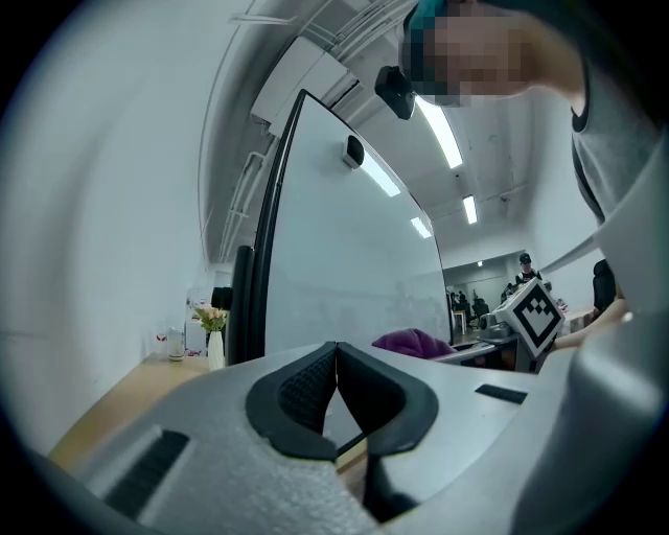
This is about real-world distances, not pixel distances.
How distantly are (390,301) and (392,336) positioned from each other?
201 mm

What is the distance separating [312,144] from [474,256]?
532.5 cm

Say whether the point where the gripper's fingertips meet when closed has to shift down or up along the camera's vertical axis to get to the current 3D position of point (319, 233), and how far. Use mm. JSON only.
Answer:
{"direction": "up", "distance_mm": 102}

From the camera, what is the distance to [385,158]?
7.516ft

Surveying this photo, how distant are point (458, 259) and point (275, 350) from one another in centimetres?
543.6

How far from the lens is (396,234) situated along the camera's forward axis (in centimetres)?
49.4

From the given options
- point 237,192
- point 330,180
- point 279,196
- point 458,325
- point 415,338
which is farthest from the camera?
point 458,325

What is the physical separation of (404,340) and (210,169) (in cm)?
256.1

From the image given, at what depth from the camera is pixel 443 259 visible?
4382mm

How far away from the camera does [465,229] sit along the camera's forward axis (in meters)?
3.853

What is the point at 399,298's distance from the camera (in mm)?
411

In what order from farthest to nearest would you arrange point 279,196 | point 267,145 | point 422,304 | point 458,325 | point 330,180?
point 458,325, point 267,145, point 422,304, point 330,180, point 279,196

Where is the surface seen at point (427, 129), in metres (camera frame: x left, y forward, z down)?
(-1.332, 1.650, -1.937)

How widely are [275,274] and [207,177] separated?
2.354 metres

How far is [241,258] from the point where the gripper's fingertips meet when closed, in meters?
0.127

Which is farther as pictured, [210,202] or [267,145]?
[210,202]

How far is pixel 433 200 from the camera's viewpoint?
3184 millimetres

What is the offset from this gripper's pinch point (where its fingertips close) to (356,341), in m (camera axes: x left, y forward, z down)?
(-0.032, 0.149, 0.084)

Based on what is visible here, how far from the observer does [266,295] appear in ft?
0.554

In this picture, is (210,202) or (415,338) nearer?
(415,338)

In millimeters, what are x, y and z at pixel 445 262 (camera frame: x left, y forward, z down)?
(-3487, 4325, -16)

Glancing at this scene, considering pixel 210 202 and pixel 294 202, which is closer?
pixel 294 202

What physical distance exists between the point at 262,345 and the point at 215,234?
391.2 cm

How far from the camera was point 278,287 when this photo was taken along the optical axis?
184 mm

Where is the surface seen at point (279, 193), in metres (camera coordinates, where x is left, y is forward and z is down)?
(0.080, 0.213, -0.102)

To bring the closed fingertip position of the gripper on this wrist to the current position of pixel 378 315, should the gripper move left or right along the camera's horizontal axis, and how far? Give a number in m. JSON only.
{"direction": "right", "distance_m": 0.088}

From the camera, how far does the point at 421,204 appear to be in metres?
3.382
